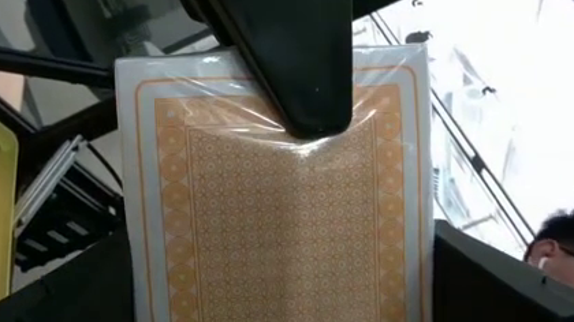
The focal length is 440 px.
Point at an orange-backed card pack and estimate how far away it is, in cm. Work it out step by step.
Location: (287, 240)
Opposite edges: (129, 237), (432, 223)
Span in the image = √((432 - 129)² + (237 - 223)²) = 303 px
Actual span ≈ 6.1 cm
Depth = focal length × actual span / span in the image = 440 × 6.1 / 303 = 8.9 cm
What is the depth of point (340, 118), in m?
0.084
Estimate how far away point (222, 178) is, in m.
0.087
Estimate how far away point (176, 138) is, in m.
0.086
